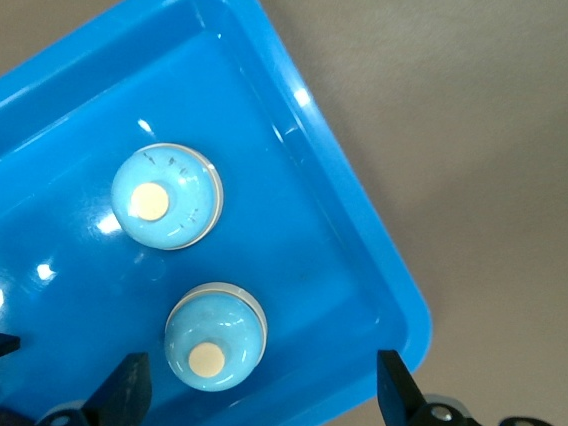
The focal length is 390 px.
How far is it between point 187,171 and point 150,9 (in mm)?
88

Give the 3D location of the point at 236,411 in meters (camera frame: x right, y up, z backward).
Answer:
(-0.032, -0.134, -0.258)

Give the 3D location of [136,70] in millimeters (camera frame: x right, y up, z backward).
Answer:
(-90, 87, -236)

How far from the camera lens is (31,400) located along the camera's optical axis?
26.2cm

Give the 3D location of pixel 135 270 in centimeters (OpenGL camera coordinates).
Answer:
(-9.7, -3.8, -25.2)

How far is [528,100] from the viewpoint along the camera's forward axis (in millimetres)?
242

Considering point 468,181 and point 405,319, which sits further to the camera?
point 468,181

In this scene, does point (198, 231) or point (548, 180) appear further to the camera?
point (548, 180)

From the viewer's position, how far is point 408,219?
0.250 m

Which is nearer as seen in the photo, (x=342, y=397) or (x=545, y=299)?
(x=342, y=397)

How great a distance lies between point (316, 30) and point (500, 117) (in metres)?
0.128

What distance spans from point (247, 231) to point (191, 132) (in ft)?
0.234

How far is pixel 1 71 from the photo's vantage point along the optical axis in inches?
9.48

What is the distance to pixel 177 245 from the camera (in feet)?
0.732

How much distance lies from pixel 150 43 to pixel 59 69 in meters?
0.051

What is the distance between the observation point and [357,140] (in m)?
0.244

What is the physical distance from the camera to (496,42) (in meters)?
0.238

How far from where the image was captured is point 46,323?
256mm

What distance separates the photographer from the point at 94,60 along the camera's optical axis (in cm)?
21.4

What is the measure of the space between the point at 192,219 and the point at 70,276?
0.342ft

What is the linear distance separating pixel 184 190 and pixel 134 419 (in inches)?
4.49
